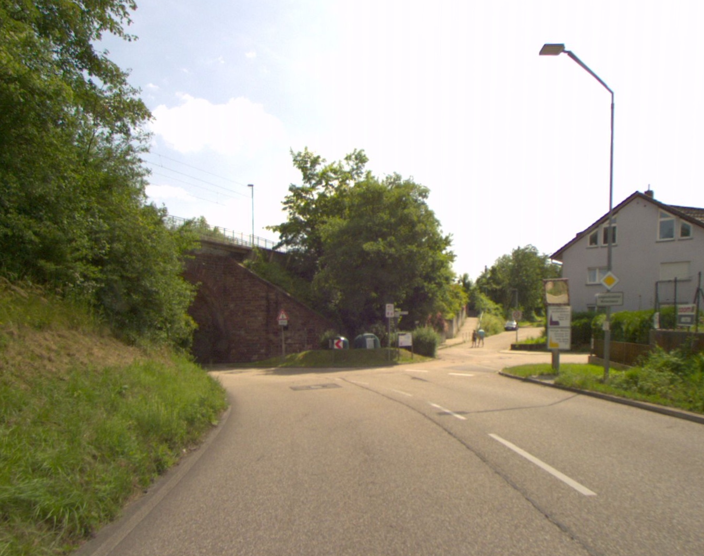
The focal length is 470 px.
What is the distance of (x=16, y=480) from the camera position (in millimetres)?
3809

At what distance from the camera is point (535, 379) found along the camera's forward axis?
14578 mm

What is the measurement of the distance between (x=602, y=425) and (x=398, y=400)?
568cm

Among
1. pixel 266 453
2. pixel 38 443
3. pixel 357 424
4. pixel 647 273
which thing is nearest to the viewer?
pixel 38 443

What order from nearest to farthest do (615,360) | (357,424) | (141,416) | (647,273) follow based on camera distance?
(141,416) < (357,424) < (615,360) < (647,273)

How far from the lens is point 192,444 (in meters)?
7.11

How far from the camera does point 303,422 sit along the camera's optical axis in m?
9.88

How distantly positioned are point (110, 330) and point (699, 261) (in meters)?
35.8

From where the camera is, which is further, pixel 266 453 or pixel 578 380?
pixel 578 380

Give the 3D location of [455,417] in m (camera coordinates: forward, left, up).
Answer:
(9.35, -2.11, -2.85)

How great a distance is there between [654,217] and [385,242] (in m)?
20.4

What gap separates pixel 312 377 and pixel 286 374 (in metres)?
3.69

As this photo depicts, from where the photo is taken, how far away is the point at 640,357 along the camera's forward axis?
12.2 m

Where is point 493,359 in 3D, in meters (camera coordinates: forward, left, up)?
(26.77, -8.13, -4.73)

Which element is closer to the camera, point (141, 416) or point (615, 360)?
point (141, 416)

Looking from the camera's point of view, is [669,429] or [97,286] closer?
[669,429]

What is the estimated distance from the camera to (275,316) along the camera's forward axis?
3630cm

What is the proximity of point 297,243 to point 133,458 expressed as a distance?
3507 centimetres

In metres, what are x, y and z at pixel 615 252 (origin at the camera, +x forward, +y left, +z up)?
(35.55, -19.42, 1.67)

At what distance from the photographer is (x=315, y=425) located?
9437 millimetres

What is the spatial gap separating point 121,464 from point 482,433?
5.37 m

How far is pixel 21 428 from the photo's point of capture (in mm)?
4763

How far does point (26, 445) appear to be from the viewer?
4521 millimetres
